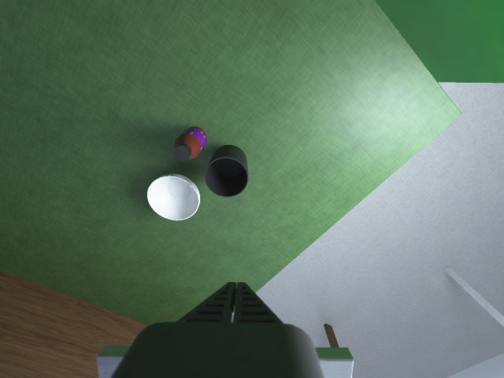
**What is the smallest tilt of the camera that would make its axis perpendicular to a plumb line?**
about 63 degrees

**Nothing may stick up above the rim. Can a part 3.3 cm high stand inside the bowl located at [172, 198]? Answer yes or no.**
yes

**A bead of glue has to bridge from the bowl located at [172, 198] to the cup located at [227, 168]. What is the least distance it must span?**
about 4.9 cm

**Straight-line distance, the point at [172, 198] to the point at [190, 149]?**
about 21.9 cm

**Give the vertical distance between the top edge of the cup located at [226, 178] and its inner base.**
about 9.8 cm

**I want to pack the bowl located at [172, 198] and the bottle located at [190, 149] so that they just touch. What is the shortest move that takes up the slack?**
about 6.2 cm

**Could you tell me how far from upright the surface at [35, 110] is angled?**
about 90 degrees

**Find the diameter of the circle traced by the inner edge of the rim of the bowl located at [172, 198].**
about 11.8 cm

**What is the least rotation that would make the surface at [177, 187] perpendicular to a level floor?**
about 90 degrees

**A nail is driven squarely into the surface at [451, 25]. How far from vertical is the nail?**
about 90 degrees

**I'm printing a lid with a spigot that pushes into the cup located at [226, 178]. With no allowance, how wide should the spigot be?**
about 8.6 cm

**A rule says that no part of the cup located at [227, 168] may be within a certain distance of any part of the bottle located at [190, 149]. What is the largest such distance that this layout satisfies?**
about 2.8 cm

